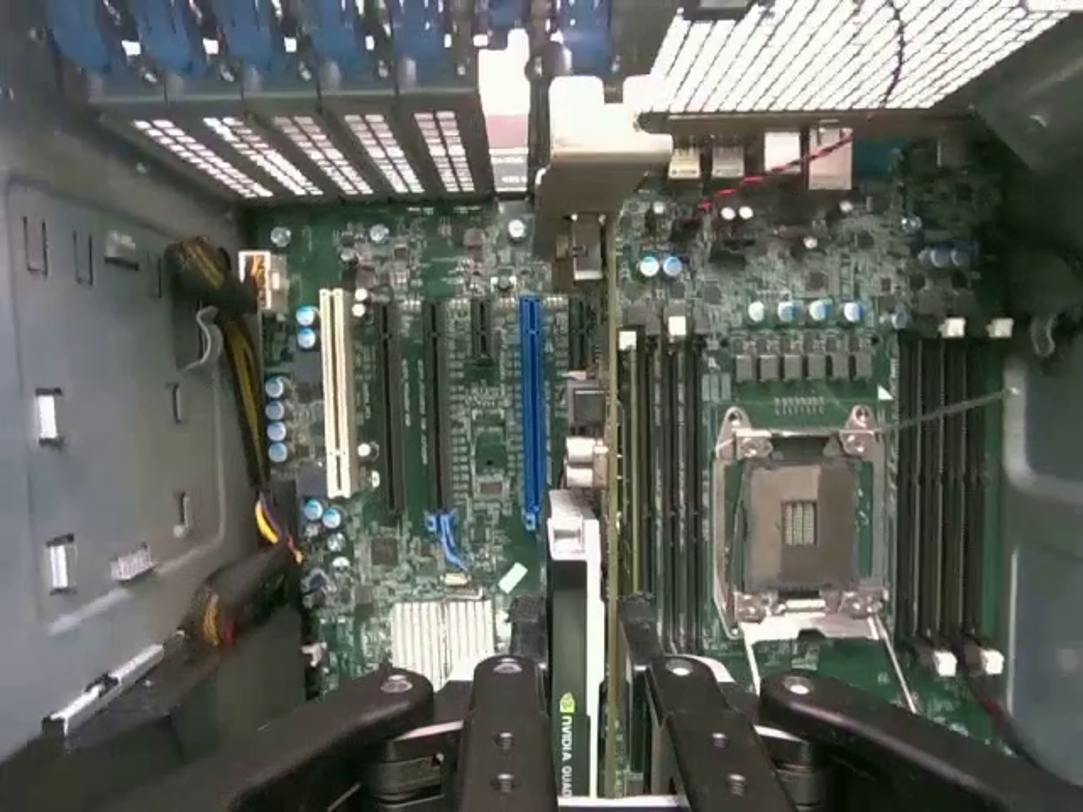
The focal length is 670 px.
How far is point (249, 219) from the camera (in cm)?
28.4
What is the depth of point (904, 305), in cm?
29.0
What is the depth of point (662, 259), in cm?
28.8
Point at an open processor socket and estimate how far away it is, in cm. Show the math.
Position in the image: (799, 516)
Edge pixels: (799, 429), (801, 632)
Size in the image = sqrt((801 - 799)**2 + (632 - 429)**2) = 203 px
True size ~ 8.8 cm
Depth = focal length * true size / size in the image = 670 * 8.8 / 203 = 29.0 cm
